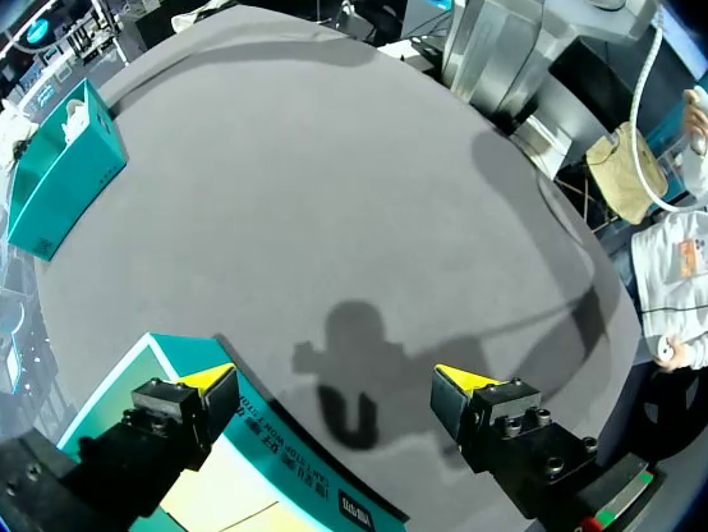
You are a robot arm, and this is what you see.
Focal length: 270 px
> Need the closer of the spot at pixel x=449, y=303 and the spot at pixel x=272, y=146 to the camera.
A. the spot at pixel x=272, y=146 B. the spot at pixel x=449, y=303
B
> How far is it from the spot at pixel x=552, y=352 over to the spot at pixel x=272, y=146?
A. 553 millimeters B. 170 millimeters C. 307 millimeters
A
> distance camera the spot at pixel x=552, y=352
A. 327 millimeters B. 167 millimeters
A
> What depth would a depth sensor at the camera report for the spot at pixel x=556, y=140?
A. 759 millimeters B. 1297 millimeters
A
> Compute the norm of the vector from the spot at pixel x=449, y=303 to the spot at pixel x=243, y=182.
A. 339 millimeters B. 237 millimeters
A
